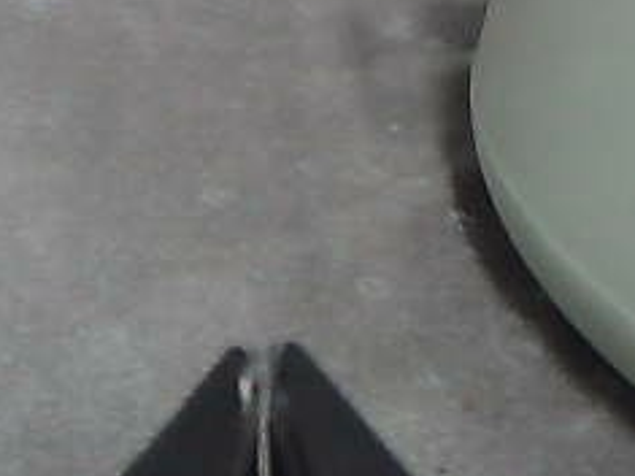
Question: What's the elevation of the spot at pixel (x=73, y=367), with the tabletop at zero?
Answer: Approx. 0.0 inches

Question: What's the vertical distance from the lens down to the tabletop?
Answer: Approx. 8.3 inches

